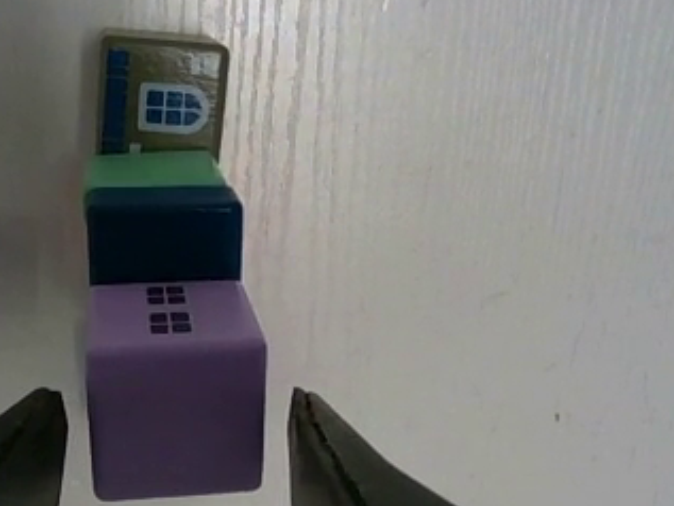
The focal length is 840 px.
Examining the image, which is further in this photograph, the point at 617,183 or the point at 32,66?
the point at 617,183

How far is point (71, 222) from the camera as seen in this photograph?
8.82 inches

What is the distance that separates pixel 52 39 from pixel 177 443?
0.121 meters

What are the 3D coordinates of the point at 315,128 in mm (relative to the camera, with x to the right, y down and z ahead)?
(-7, -34, 233)

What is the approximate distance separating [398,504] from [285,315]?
0.523 feet

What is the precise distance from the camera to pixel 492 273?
0.263 m

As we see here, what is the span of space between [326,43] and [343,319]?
3.19 inches

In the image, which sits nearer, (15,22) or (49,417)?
(49,417)

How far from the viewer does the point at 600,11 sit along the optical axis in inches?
9.57

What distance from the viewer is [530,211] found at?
0.848 ft

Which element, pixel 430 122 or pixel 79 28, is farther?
pixel 430 122

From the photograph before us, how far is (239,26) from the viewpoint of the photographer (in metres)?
0.219

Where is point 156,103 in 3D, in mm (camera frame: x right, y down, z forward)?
(-42, -35, 191)

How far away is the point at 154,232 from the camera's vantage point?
0.512 ft

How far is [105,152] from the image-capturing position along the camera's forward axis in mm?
192

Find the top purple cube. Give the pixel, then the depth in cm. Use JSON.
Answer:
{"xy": [173, 390], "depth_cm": 13.3}

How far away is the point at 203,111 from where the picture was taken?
0.195 meters

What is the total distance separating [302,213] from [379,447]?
0.085 metres
